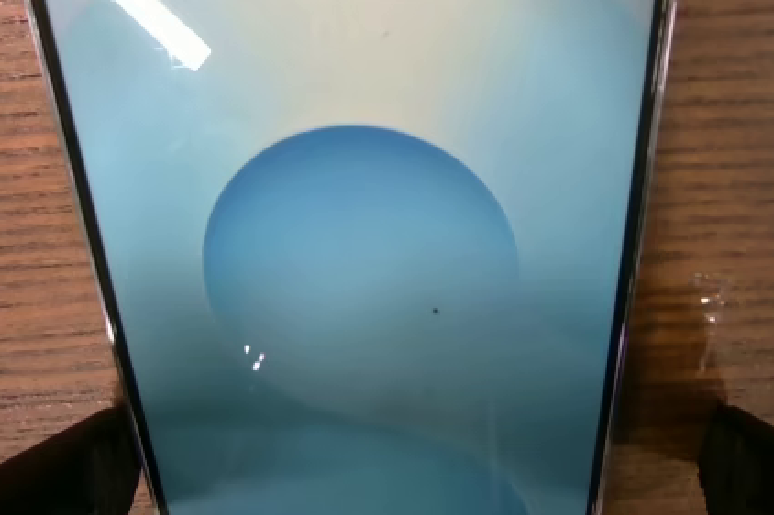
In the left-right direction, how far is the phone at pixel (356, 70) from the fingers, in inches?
0.3 in left
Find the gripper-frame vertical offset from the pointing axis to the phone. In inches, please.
2.3 in up
